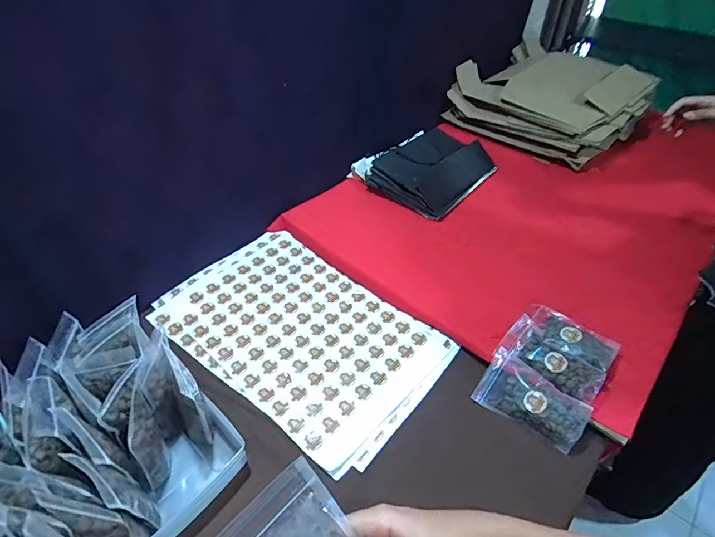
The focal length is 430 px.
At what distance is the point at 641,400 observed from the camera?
797 millimetres

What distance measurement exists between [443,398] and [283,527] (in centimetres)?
45.7

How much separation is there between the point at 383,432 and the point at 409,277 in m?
0.442

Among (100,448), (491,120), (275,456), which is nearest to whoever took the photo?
(100,448)

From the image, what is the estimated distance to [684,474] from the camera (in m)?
0.934

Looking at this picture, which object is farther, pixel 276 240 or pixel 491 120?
pixel 491 120

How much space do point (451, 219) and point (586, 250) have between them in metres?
0.304

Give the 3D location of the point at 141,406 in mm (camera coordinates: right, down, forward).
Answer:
(-289, 185, 578)

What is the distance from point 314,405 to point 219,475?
0.569ft

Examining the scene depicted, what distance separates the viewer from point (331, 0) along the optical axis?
36.30 inches

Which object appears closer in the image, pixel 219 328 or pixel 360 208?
pixel 219 328

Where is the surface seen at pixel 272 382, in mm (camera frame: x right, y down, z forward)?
(-148, 197, 749)

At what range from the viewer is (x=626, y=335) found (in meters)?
0.896

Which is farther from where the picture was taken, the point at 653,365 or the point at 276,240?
the point at 276,240

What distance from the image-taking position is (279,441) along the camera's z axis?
67.3cm

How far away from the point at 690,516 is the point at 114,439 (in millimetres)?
1625

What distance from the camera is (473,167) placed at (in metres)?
1.107

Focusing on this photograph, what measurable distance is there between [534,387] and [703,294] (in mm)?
409

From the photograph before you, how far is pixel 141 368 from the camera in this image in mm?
599

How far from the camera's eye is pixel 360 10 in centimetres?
95.2

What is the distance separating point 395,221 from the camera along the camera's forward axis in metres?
1.066

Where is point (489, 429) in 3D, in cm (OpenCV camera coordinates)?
(21.5, 26.3, 70.7)

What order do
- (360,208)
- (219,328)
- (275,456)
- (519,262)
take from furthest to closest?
1. (360,208)
2. (519,262)
3. (219,328)
4. (275,456)
